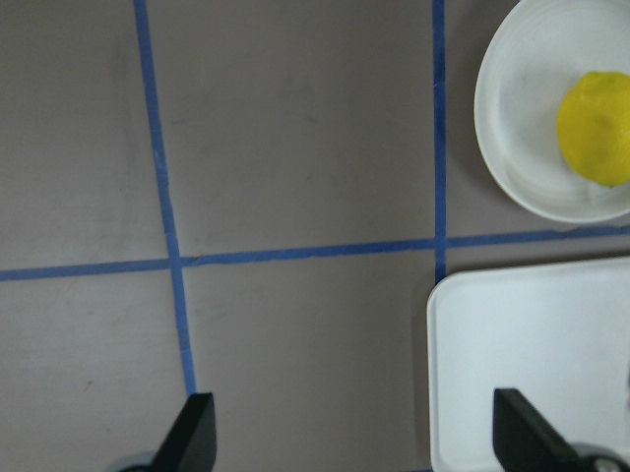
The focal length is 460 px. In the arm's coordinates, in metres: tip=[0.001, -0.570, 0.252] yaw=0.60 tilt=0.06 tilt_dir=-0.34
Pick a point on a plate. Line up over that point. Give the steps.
Plate: pixel (549, 41)
Spot straight below the gripper: (320, 255)
Error right in the image ≈ 0.191 m
Error up in the image ≈ 0.176 m
Image right, in the arm's axes = (cos(yaw), sin(yaw)) = (cos(0.60), sin(0.60)) = (0.825, 0.565)
Image up, in the arm's axes = (-sin(yaw), cos(yaw)) = (-0.565, 0.825)
Move = error right * image right + error up * image up = 0.191 * (0.825, 0.565) + 0.176 * (-0.565, 0.825) = (0.058, 0.253) m
New position = tip + move = (0.001, -0.570) + (0.058, 0.253) = (0.059, -0.317) m
Length of the move = sqrt(0.058^2 + 0.253^2) = 0.260 m
Already lined up (within 0.02 m)? 0.260 >= 0.02, so no
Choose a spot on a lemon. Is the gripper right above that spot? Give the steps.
Lemon: pixel (594, 113)
Spot straight below the gripper: (320, 255)
Error right in the image ≈ 0.200 m
Error up in the image ≈ 0.113 m
Image right, in the arm's axes = (cos(yaw), sin(yaw)) = (cos(0.60), sin(0.60)) = (0.825, 0.565)
Image up, in the arm's axes = (-sin(yaw), cos(yaw)) = (-0.565, 0.825)
Move = error right * image right + error up * image up = 0.200 * (0.825, 0.565) + 0.113 * (-0.565, 0.825) = (0.101, 0.206) m
New position = tip + move = (0.001, -0.570) + (0.101, 0.206) = (0.102, -0.364) m
Length of the move = sqrt(0.101^2 + 0.206^2) = 0.229 m
Lined up (within 0.02 m)? 0.229 >= 0.02, so no
